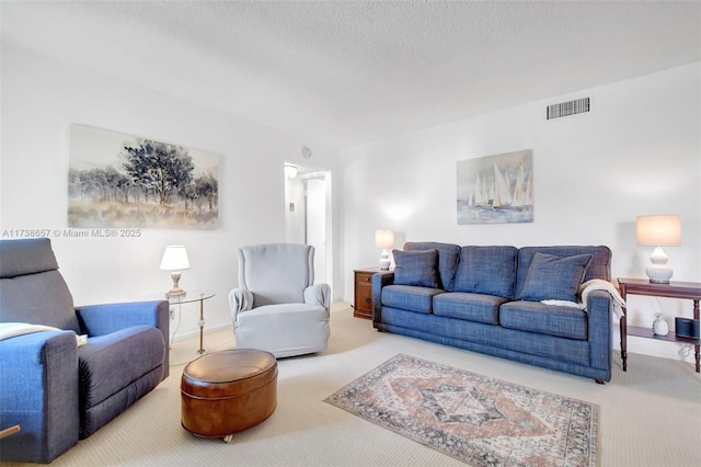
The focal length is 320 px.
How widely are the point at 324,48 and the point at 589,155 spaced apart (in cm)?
278

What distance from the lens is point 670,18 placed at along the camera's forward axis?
6.97 feet

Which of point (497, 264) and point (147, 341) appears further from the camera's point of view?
point (497, 264)

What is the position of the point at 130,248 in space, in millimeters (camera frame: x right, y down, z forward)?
(-2055, 138, 2971)

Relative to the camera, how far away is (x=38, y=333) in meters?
1.58

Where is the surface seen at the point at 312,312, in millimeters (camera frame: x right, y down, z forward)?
(-333, 700, 2799)

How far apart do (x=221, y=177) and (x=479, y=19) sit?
2.94 meters

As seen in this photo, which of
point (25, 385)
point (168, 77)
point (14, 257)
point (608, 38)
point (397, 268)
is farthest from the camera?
point (397, 268)

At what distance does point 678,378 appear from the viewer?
7.81ft

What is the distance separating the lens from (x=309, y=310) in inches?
110

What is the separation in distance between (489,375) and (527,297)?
845 mm

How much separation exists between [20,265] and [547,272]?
3887 millimetres

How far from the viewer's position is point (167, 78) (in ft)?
9.46

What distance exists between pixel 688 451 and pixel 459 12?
274cm

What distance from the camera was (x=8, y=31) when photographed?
221 cm

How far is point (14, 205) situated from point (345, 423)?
2.85 metres

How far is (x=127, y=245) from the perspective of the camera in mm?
2951

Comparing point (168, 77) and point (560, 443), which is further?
point (168, 77)

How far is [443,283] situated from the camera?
3.58 meters

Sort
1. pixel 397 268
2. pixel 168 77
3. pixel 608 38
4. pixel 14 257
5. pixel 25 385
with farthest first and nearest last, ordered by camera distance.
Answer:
pixel 397 268 > pixel 168 77 > pixel 608 38 > pixel 14 257 > pixel 25 385

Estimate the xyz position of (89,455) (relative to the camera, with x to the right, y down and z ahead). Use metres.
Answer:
(-1.30, 1.11, 1.58)

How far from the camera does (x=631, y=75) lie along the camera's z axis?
9.51ft

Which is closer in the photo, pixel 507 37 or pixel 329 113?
pixel 507 37
